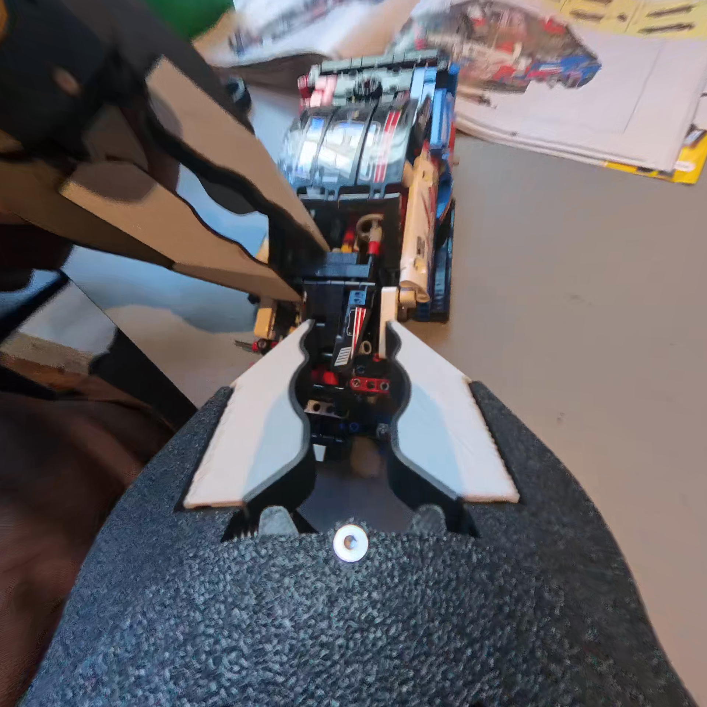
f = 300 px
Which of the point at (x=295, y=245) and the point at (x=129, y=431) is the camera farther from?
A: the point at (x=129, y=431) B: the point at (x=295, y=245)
A
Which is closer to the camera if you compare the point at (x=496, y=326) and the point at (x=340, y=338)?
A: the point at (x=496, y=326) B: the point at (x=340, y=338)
B
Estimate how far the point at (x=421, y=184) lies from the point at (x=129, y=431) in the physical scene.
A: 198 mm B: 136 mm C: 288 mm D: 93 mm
C
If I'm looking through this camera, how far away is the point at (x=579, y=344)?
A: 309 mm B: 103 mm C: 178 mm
C
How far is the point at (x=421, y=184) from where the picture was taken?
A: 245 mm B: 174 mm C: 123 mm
B
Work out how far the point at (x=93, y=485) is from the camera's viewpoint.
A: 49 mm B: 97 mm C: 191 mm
C
